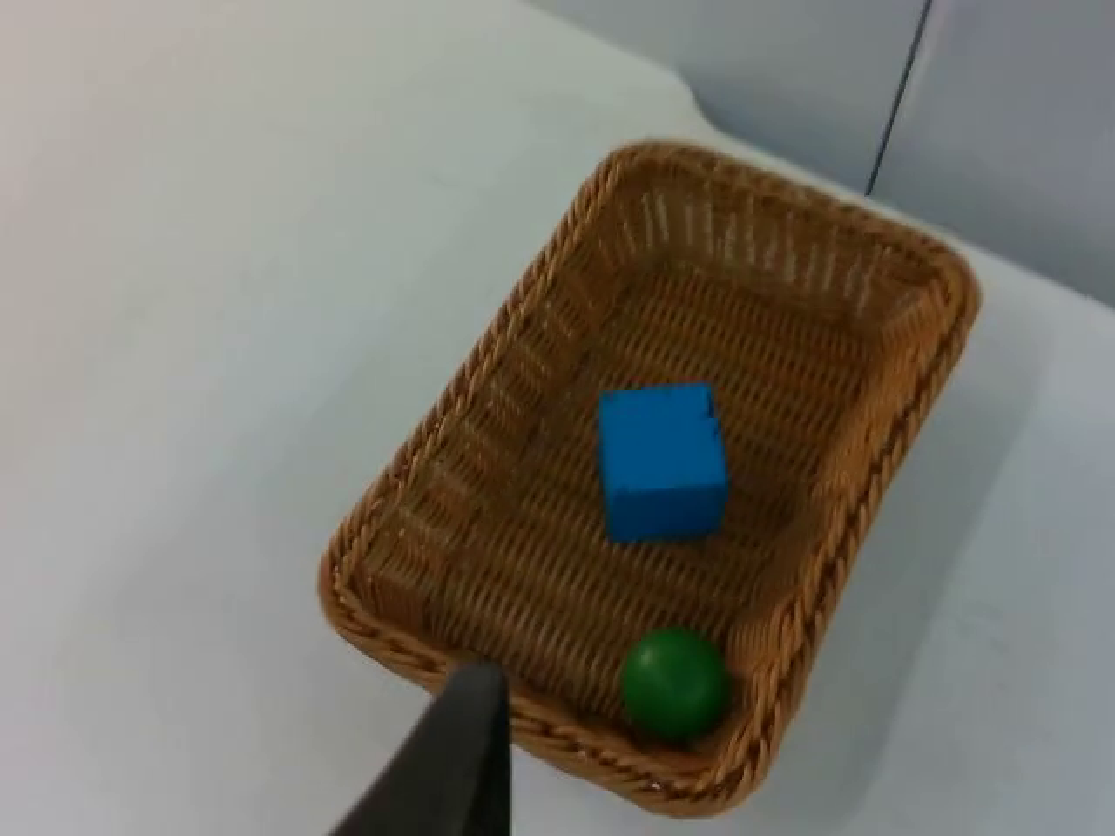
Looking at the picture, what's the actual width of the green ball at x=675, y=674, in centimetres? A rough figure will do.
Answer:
4 centimetres.
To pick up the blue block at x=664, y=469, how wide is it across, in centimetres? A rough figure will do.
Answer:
5 centimetres.
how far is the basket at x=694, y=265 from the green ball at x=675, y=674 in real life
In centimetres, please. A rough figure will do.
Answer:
24 centimetres.
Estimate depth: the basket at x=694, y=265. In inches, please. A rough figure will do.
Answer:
22 inches.
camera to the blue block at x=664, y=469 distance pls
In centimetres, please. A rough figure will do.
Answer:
44 centimetres.
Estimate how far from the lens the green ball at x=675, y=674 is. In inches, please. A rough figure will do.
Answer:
16 inches.
